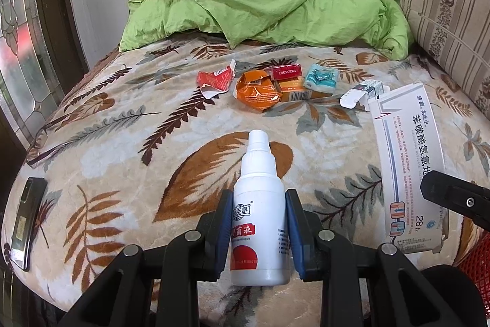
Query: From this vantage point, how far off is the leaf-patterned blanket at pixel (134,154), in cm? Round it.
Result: The camera is 25 centimetres from the leaf-patterned blanket at pixel (134,154).
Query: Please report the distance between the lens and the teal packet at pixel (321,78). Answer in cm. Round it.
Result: Roughly 34 centimetres from the viewpoint.
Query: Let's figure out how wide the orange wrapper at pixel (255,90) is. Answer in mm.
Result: 58 millimetres, roughly.
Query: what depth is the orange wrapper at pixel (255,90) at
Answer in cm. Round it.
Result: Looks like 31 centimetres.
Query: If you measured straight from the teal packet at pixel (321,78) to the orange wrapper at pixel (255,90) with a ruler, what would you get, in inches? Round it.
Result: It's about 5 inches.
